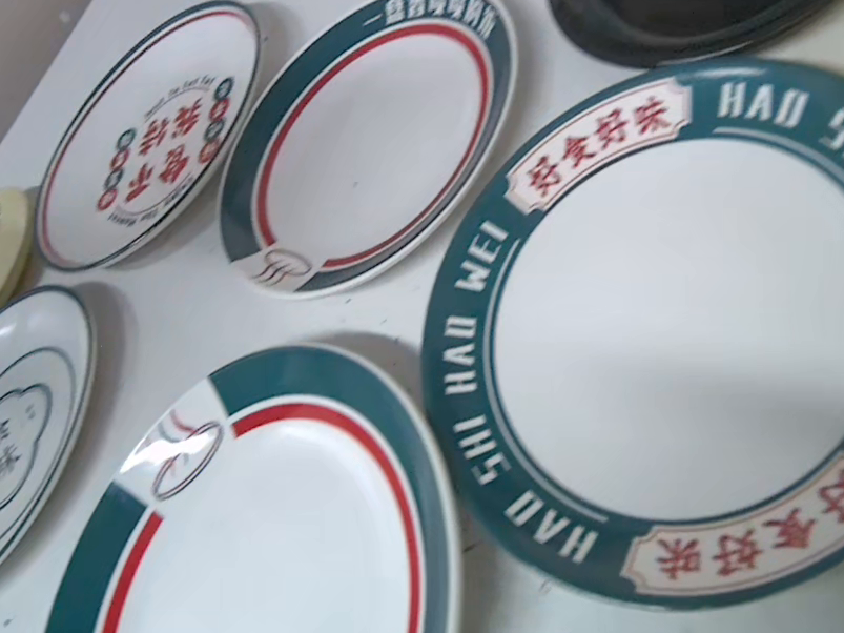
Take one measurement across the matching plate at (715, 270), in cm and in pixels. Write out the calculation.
Real span: about 17.6 cm
Opposite edges: (570, 583), (818, 69)
Span in pixels = sqrt((818 - 570)^2 + (583 - 69)^2) = 571 px
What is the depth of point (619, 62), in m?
0.288
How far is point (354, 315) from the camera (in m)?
0.325
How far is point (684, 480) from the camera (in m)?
0.215
